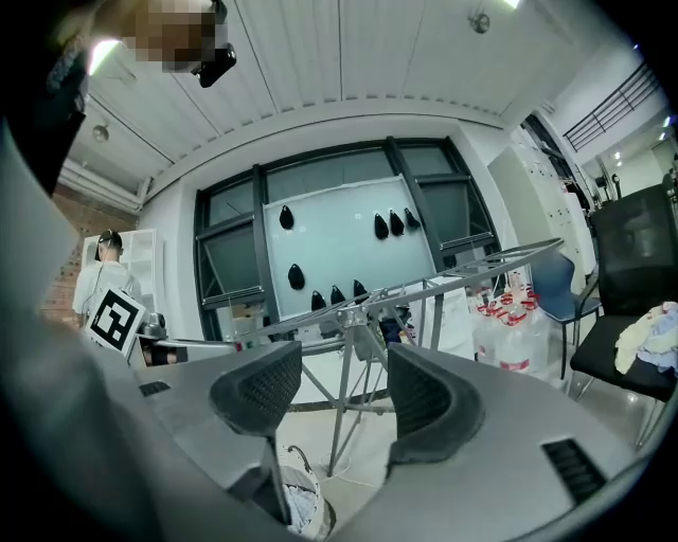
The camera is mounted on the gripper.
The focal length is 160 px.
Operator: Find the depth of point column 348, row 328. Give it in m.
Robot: ~0.426 meters
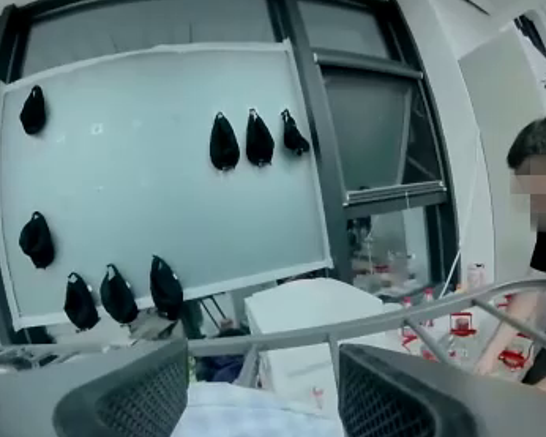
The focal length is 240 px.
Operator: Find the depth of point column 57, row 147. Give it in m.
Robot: ~0.845 meters
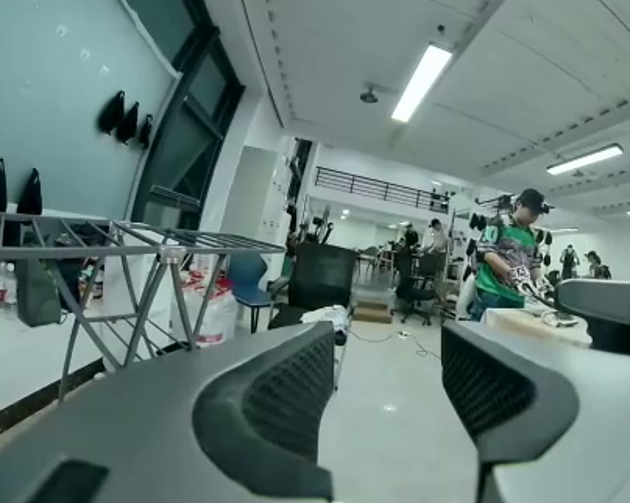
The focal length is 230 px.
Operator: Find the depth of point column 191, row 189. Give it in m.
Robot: ~2.477 meters
